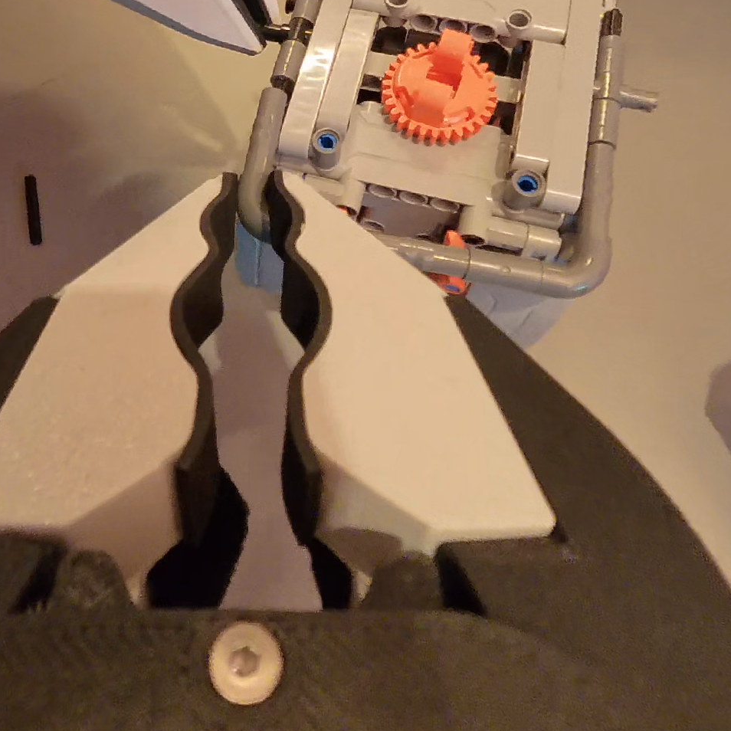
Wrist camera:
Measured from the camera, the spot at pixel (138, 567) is 3.0 in away.
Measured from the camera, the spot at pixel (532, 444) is 3.2 in away.
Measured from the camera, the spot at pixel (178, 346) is 3.3 in away.
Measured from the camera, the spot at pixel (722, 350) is 10.5 in away.
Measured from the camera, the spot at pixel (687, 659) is 2.6 in away.
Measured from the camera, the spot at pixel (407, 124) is 5.9 in away.
